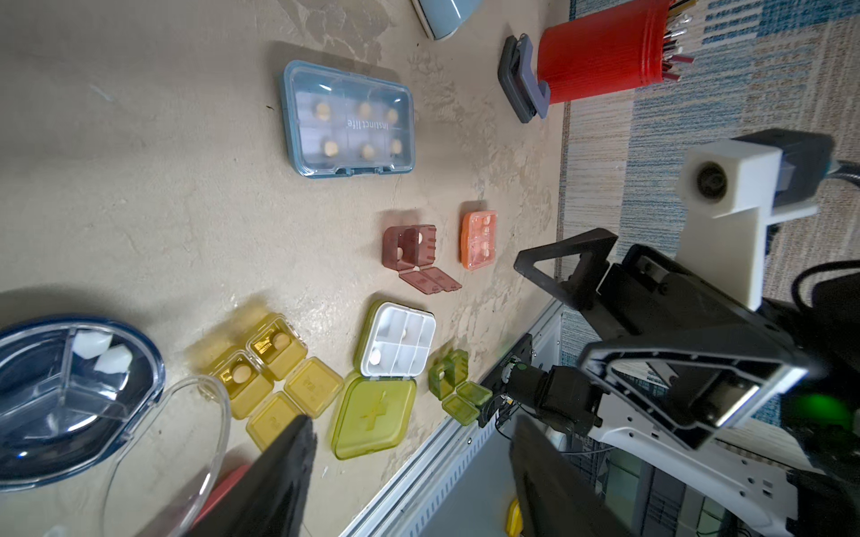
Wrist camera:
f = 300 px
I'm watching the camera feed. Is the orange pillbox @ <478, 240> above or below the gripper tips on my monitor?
above
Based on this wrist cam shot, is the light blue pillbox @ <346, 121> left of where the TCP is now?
yes
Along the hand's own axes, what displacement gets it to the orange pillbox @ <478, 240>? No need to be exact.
8 centimetres right, 6 centimetres down, 28 centimetres forward
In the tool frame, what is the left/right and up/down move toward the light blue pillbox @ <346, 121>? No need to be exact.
5 centimetres left, 7 centimetres up
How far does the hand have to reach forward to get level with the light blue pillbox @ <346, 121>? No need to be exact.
17 centimetres
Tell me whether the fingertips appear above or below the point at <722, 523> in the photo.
above
